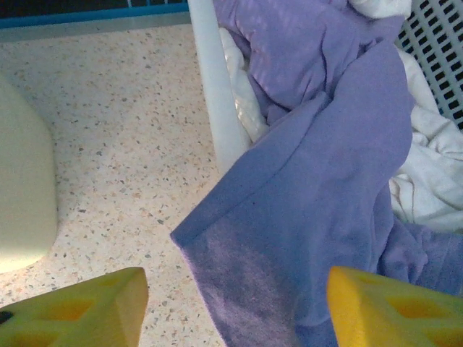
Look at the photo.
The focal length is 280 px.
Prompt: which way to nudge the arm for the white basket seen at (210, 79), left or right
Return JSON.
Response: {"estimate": "left"}

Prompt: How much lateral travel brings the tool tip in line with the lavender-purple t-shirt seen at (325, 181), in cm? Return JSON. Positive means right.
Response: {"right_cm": 5.4}

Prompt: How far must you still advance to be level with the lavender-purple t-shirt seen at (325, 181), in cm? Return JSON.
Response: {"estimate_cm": 8.4}

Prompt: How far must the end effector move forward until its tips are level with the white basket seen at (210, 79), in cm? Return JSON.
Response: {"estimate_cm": 7.4}

